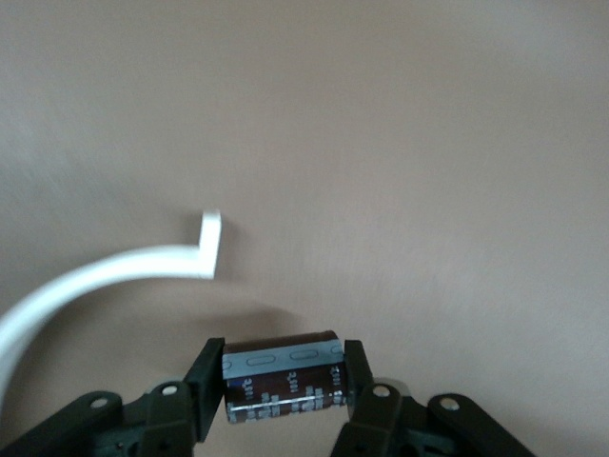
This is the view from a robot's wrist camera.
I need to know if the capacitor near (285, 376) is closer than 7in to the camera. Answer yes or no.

Yes.

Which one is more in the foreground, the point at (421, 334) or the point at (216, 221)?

The nearer one is the point at (216, 221).

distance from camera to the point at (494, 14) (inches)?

Roughly 8.4in.

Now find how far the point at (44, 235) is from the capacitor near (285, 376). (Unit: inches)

Looks like 4.8in.

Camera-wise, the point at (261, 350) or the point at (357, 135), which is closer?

Pretty sure it's the point at (261, 350).

